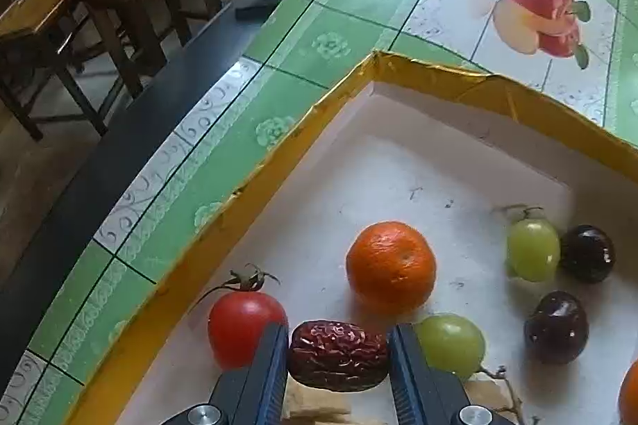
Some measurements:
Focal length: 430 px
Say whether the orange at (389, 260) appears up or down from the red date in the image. up
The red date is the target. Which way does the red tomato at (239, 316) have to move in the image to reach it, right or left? right
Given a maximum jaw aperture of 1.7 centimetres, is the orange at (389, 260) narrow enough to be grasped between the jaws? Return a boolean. false
